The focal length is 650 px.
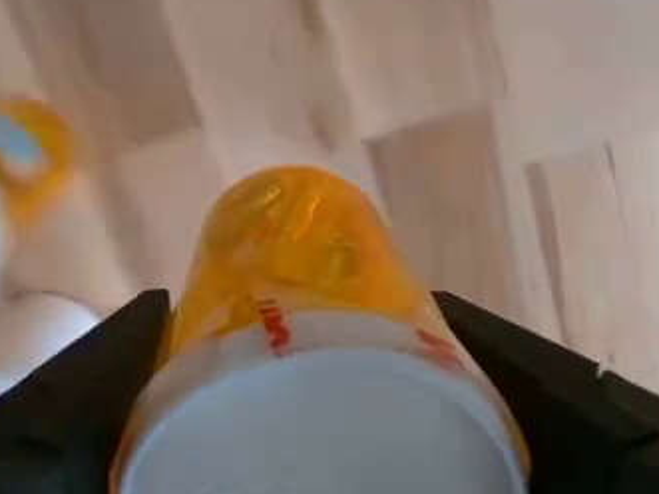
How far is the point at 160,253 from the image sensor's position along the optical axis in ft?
0.681

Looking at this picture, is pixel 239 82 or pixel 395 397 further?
pixel 239 82

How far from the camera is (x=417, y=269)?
0.213 m

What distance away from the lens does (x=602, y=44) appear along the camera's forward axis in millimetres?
188

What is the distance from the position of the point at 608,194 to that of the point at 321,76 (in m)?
0.093

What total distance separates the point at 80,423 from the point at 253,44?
0.143 metres

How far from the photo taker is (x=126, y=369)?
75 mm

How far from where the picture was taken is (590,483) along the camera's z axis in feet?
0.228

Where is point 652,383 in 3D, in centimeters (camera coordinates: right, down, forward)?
(10.5, 4.4, 23.1)

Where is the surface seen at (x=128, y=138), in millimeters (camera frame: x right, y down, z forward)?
(-62, -34, 192)

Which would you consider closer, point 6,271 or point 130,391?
point 130,391

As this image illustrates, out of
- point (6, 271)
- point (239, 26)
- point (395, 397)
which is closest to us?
point (395, 397)

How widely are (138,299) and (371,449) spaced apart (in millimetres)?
49

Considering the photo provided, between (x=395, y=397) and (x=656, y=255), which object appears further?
(x=656, y=255)

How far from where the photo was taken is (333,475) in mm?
67

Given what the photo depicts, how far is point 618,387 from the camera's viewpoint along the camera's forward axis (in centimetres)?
7.7

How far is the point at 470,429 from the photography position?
0.068 meters

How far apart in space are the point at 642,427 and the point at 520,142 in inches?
5.55

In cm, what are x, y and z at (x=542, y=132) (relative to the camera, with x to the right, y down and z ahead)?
(6.1, -3.4, 19.7)

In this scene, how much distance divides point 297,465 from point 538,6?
158 mm

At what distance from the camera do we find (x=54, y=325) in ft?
0.709

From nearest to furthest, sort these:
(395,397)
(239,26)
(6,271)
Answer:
(395,397)
(239,26)
(6,271)

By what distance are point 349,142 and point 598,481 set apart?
14.0cm
